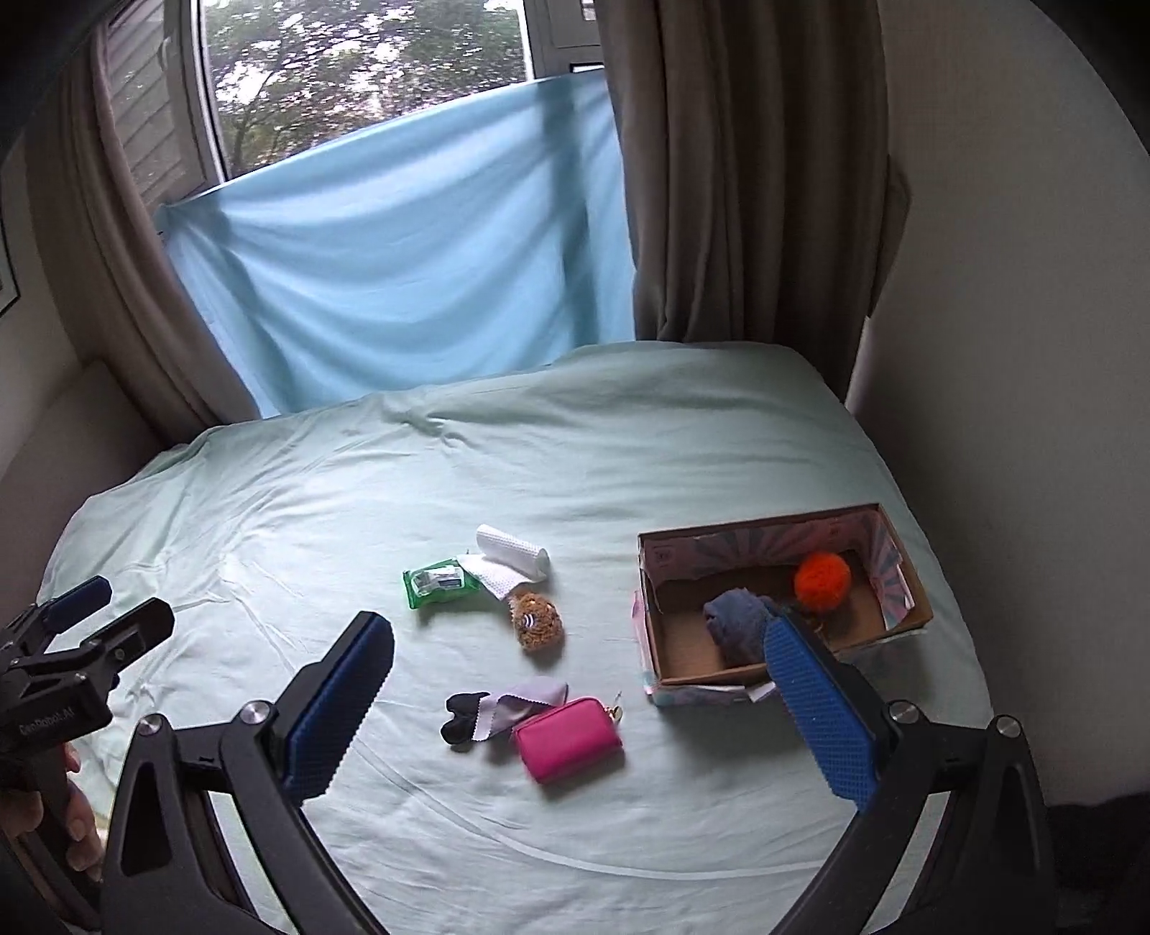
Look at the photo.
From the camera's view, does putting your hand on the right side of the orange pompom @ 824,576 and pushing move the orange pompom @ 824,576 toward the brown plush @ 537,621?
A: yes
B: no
A
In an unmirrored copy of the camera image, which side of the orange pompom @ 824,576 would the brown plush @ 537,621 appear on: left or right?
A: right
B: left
B
